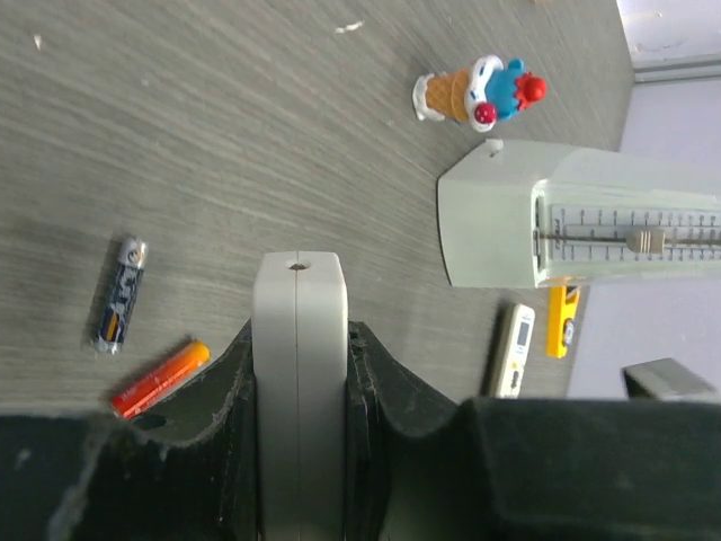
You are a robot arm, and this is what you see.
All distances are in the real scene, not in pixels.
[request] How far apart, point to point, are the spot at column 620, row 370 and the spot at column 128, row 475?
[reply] 34.3 in
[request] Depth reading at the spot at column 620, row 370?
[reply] 31.0 in
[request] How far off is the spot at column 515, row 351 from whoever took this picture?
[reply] 18.9 in
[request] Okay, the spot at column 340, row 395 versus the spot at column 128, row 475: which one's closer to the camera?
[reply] the spot at column 128, row 475
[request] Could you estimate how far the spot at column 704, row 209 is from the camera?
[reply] 11.7 in
